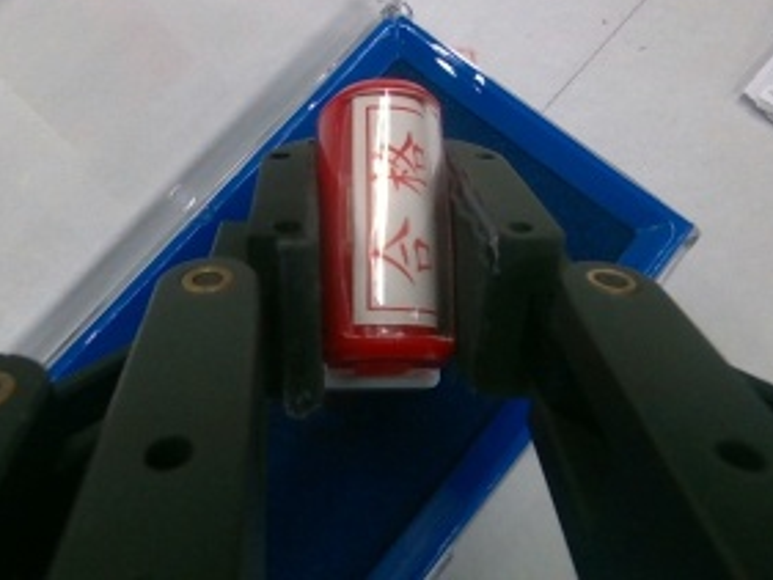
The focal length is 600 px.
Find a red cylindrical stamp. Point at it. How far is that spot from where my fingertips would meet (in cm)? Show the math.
Where the fingertips would meet: at (362, 224), depth: about 10.8 cm
Red cylindrical stamp: at (380, 147), depth: about 10.3 cm
Ahead = object depth - fingertip depth = 10.3 - 10.8 = -0.5 cm
Right of the fingertips: about 0.3 cm
Down from the fingertips: about -1.3 cm
Distance = sqrt(ahead^2 + right^2 + down^2) = sqrt((-0.5)^2 + 0.3^2 + (-1.3)^2) = 1.4 cm
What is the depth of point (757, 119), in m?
0.147
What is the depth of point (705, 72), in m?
0.151
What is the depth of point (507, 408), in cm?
11.8
